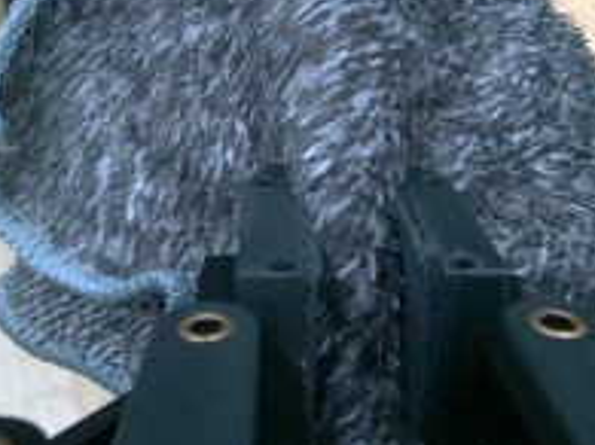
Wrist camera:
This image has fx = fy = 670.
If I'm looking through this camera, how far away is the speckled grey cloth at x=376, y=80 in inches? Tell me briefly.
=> It's about 3.8 inches away.
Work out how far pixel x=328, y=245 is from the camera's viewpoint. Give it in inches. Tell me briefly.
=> Roughly 3.4 inches from the viewpoint.
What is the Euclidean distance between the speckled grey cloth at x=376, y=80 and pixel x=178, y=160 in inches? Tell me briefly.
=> roughly 1.3 inches
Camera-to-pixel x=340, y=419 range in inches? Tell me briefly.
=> The depth is 3.3 inches.
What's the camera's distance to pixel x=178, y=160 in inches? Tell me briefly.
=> 4.2 inches or so.
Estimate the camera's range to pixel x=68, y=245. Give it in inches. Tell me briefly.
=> Pixel x=68, y=245 sits about 4.1 inches away.
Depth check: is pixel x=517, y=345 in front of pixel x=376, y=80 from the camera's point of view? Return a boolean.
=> true
